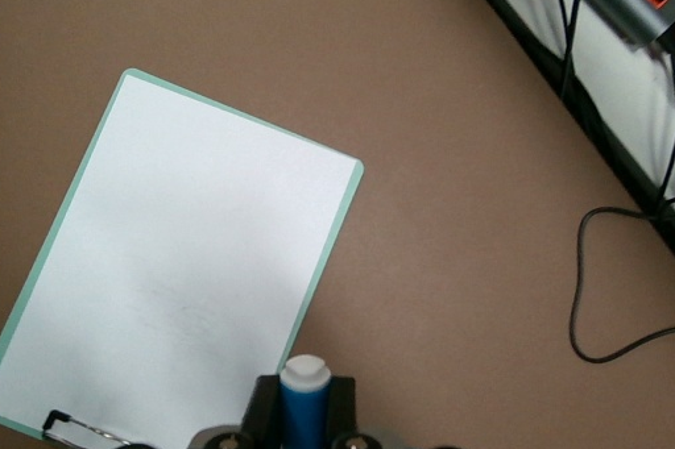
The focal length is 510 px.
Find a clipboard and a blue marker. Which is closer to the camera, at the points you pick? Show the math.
Clipboard: at (170, 287), depth ~ 41.9 cm
Blue marker: at (305, 377), depth ~ 15.5 cm
Compare the depths: 15.5 < 41.9
Closer to the camera: blue marker
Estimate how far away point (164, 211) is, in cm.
42.5
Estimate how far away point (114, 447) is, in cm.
40.5
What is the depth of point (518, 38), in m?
0.46
